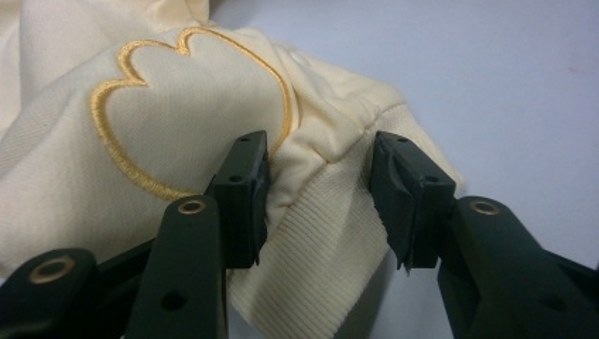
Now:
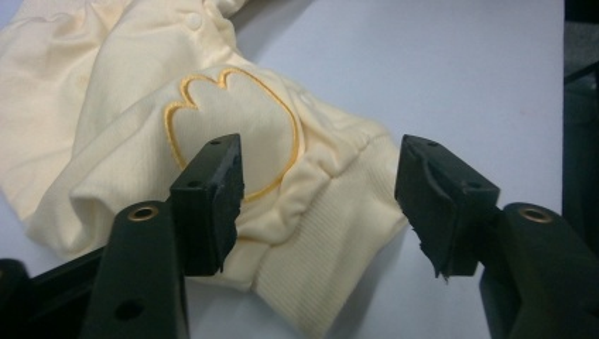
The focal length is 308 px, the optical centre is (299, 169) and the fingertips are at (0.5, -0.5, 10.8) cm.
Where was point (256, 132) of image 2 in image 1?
[235, 107]
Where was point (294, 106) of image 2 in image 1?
[284, 68]
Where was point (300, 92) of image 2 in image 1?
[290, 49]
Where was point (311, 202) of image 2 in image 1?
[300, 192]
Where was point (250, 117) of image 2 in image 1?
[227, 89]
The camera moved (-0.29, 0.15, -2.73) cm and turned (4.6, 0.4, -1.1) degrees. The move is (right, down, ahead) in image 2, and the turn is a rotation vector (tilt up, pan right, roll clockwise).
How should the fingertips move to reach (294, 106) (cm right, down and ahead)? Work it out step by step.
Match in image 1: (284, 68)
Lens distortion: small
Corrected for the turn = (284, 68) rotated by (-4.6, -0.4, 1.1) degrees = (284, 94)
Parallax in y = 94 - 106 = -12 px
Pixels from centre = 94 - 169 = -75 px
Depth = (focal length × move down - pixels from centre × move ahead) / parallax = (308 × 0.15 - (-75) × (-2.73)) / (-12) = (46.2 - 204.75) / (-12) = -158.55 / (-12) = 13.2 cm
Right of the camera = (x - centre x) × depth / focal length = (294 - 299) × 13.2 / 308 = -0.2 cm
Down from the camera = (y - centre y) × depth / focal length = (106 - 169) × 13.2 / 308 = -2.7 cm
From the fingertips = (right, down, depth) - fingertips = (-0.2, -2.7, 13.2) - (0.5, -0.5, 10.8) = (-0.7, -2.2, 2.4) cm
Between the fingers? no
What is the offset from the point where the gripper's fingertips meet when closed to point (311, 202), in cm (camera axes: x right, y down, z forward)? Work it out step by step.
Match in image 1: (300, 192)
Lens distortion: small
Corrected for the turn = (300, 192) rotated by (-4.6, -0.4, 1.1) degrees = (297, 217)
Parallax in y = 217 - 202 = 15 px
Pixels from centre = 217 - 169 = 48 px
Depth = (focal length × move down - pixels from centre × move ahead) / parallax = (308 × 0.15 - 48 × (-2.73)) / 15 = (46.2 - (-131.04)) / 15 = 177.24 / 15 = 11.8 cm
Right of the camera = (x - centre x) × depth / focal length = (311 - 299) × 11.8 / 308 = 0.5 cm
Down from the camera = (y - centre y) × depth / focal length = (202 - 169) × 11.8 / 308 = 1.3 cm
From the fingertips = (right, down, depth) - fingertips = (0.5, 1.3, 11.8) - (0.5, -0.5, 10.8) = (0.0, 1.8, 1.0) cm
Between the fingers? no
